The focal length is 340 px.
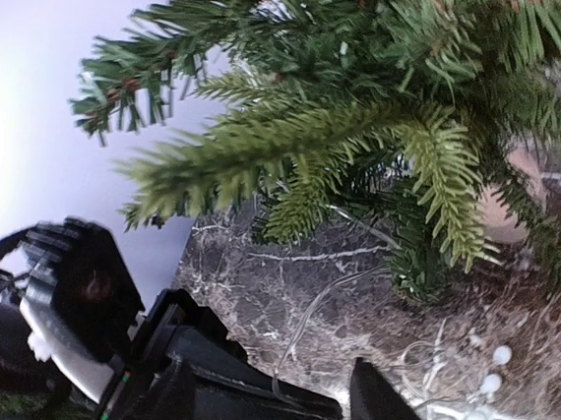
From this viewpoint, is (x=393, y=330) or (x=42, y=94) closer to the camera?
(x=393, y=330)

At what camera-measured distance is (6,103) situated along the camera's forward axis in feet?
1.73

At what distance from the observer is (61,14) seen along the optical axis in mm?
574

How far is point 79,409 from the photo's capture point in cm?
64.4

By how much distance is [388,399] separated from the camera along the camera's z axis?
72 mm

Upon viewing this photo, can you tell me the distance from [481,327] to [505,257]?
0.220 feet

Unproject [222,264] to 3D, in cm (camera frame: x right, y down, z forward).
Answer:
(-10.6, 10.0, 61.2)

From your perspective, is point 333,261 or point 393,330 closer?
point 393,330

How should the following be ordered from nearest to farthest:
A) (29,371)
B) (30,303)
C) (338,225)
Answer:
(30,303)
(29,371)
(338,225)

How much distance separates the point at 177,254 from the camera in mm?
803

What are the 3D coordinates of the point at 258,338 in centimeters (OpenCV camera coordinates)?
(-3.1, 18.6, 46.3)

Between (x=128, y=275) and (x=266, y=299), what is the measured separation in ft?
1.23

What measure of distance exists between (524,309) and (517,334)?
0.89 inches

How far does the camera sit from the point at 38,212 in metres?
0.60

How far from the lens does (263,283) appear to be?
1.661 feet

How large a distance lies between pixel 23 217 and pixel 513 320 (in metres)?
0.83

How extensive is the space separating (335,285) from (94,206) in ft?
1.85

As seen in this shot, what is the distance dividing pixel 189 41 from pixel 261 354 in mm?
433

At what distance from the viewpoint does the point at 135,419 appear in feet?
0.21

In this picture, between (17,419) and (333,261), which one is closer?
(333,261)

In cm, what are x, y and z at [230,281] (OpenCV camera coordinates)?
(-8.6, 12.5, 57.2)

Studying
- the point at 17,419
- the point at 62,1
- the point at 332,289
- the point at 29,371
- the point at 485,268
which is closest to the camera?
the point at 29,371

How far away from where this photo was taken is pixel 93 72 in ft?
0.30
